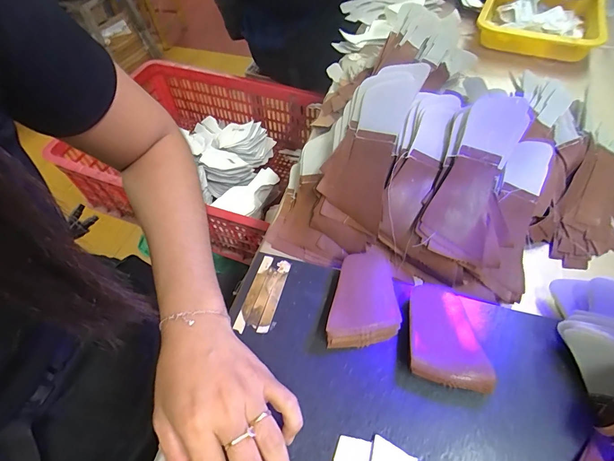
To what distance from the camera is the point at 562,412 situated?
0.270 metres

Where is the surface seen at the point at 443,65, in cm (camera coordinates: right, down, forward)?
(18.9, -22.9, 48.2)

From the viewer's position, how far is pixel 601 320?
0.270 m

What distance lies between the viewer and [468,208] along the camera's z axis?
0.330m

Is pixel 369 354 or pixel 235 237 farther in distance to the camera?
pixel 235 237

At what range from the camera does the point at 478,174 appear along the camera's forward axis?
12.96 inches

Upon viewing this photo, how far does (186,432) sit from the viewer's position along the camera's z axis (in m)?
0.225

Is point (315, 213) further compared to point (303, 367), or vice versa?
point (315, 213)

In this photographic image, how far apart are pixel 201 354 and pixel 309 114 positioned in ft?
2.460

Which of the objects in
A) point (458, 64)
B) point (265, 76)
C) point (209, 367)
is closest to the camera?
point (209, 367)

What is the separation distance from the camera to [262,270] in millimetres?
352

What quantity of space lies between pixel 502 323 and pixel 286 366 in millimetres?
198

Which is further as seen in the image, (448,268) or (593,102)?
(593,102)

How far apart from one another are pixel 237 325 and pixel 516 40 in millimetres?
632

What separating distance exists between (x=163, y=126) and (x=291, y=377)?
0.852ft

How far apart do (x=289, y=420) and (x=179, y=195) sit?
21.7 cm

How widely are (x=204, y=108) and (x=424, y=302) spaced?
0.921 meters

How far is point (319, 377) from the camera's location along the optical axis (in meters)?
0.292

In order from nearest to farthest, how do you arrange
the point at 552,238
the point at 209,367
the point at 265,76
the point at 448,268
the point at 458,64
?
1. the point at 209,367
2. the point at 448,268
3. the point at 552,238
4. the point at 458,64
5. the point at 265,76

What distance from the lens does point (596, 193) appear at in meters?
0.404

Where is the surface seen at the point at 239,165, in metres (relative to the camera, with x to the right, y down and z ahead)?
(-0.169, -0.162, 0.867)

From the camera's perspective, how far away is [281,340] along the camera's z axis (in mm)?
313

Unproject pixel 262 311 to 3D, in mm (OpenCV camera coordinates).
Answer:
(-42, 76, 328)
